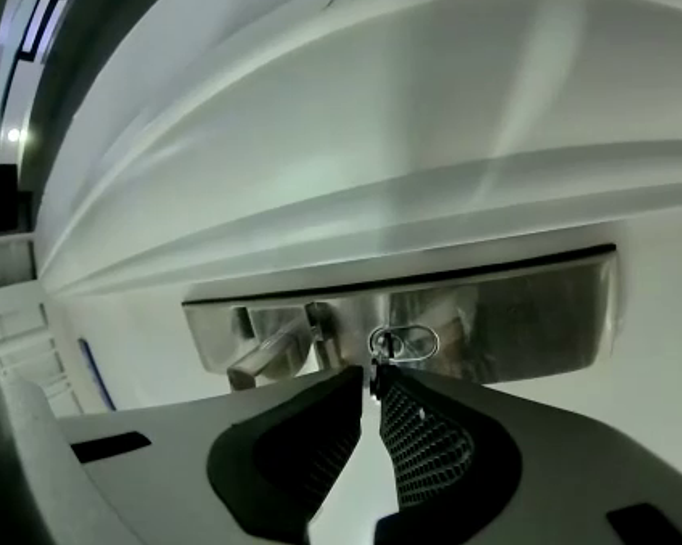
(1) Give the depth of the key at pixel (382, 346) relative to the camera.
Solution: 0.140 meters
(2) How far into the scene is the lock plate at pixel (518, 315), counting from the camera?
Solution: 0.105 meters
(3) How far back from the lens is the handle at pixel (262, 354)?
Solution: 0.144 meters
